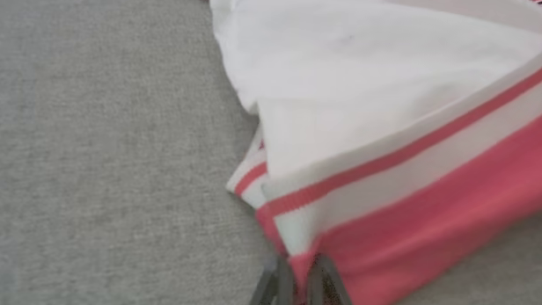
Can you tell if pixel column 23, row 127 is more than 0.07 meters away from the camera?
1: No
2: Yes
2: Yes
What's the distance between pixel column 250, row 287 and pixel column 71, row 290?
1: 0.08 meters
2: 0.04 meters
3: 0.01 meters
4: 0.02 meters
2: 0.04 meters
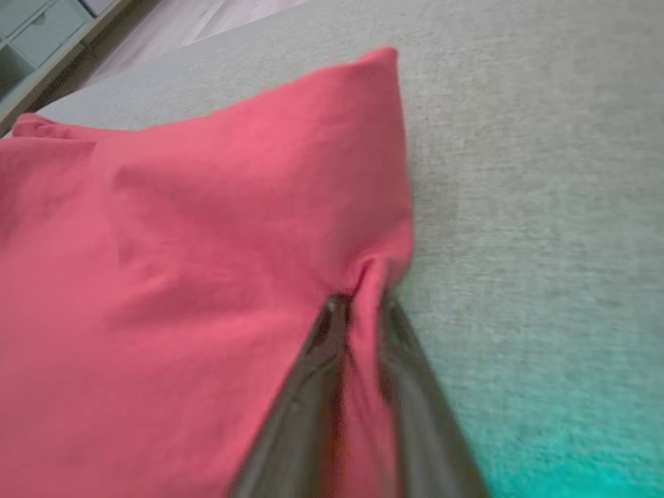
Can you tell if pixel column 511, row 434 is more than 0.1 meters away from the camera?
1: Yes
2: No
2: No
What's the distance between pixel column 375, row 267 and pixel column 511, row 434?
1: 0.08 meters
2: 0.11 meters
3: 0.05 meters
3: 0.05 meters
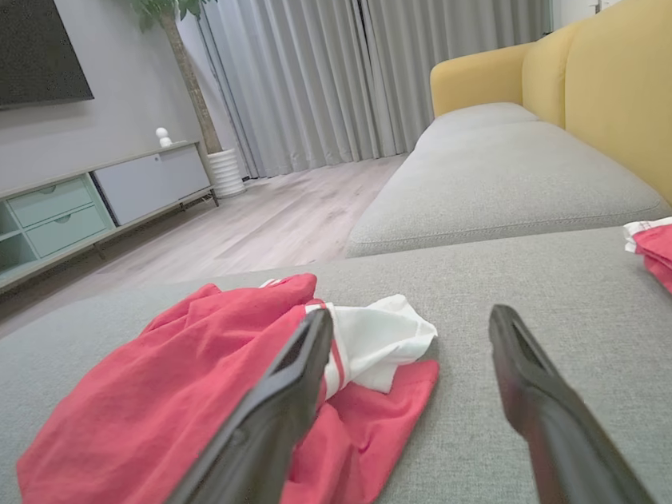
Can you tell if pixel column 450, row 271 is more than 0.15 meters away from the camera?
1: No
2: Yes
2: Yes
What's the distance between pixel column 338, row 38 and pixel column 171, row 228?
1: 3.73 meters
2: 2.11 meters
2: 2.11 meters
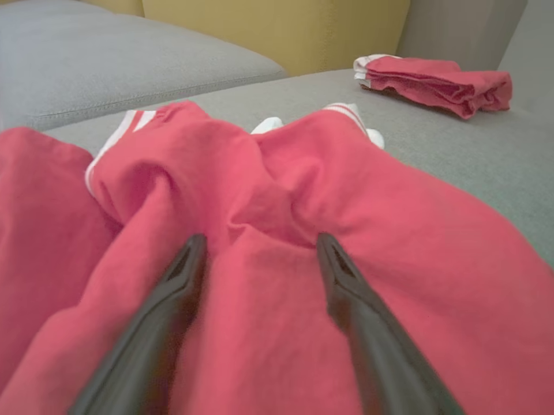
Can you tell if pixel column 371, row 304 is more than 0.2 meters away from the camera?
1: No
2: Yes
1: No
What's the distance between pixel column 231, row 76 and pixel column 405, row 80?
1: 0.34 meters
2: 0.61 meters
1: 0.34 meters
